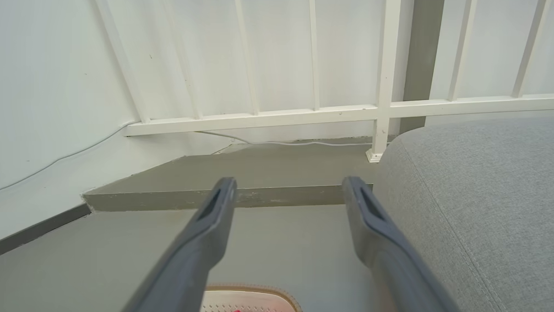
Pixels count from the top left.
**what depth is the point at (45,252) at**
That's 79.3 centimeters.

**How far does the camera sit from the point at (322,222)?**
77.0 centimeters or so.

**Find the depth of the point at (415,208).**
The point at (415,208) sits about 37.3 centimeters away.

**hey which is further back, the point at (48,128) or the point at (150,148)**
The point at (150,148), it's more distant.

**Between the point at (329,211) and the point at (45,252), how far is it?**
Around 87.0 centimeters, point to point.

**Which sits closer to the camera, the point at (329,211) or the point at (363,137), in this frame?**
Closer: the point at (329,211)

